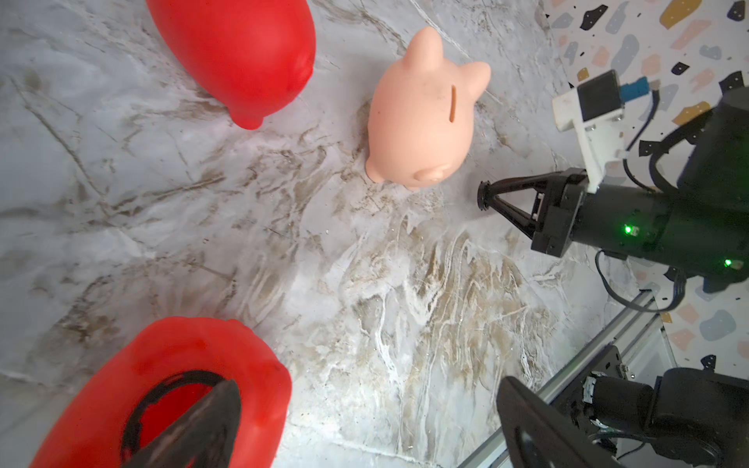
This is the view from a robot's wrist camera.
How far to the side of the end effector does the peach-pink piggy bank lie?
It comes to 48 mm to the right.
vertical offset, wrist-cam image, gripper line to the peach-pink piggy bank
A correction of 94 mm up.
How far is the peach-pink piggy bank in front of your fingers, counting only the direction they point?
About 185 mm along the axis.
